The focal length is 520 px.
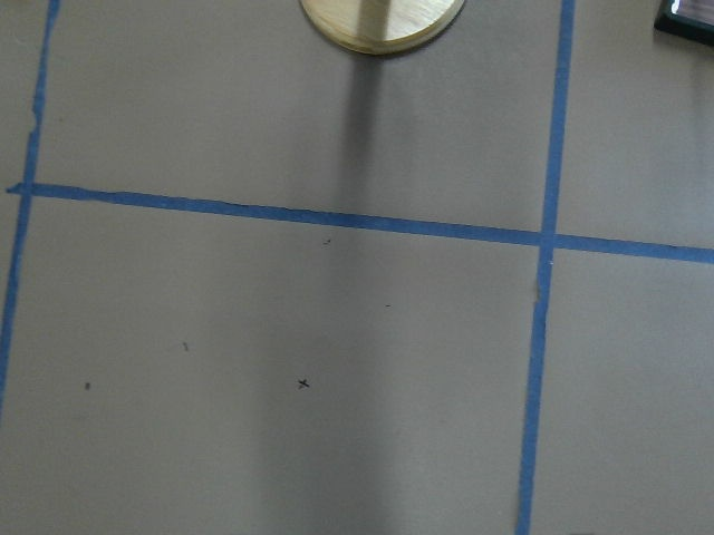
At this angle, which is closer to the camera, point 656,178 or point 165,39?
point 656,178

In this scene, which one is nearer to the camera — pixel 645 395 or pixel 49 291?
pixel 645 395

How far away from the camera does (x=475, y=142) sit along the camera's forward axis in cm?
39.1

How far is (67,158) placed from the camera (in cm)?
42.4

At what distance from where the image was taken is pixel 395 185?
0.395m

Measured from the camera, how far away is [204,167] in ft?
1.349

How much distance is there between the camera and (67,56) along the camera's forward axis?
43.0 centimetres

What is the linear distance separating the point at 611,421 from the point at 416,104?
0.899 ft

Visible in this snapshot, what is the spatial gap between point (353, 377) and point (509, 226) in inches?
6.40

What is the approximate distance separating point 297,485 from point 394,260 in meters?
0.185

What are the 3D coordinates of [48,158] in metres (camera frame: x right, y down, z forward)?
(-0.256, -0.089, 0.426)

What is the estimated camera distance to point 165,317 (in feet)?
1.335

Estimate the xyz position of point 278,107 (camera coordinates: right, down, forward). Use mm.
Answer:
(-63, -125, 408)

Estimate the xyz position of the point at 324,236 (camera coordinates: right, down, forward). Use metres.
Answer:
(-0.026, -0.022, 0.398)

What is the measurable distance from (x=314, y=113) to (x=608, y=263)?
249 mm

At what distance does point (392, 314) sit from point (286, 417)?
11.2 centimetres

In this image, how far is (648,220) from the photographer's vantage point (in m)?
0.374

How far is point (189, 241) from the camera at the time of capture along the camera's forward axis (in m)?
0.409

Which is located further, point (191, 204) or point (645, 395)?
point (191, 204)

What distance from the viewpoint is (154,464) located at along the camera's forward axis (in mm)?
401

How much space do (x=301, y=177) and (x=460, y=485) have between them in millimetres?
259
